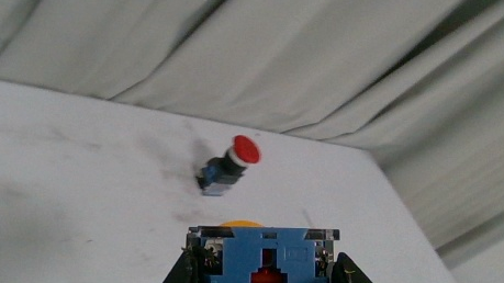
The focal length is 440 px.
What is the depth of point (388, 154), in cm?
94.0
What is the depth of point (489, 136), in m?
0.88
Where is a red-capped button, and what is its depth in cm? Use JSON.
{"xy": [247, 150], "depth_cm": 47.4}
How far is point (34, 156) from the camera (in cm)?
38.2
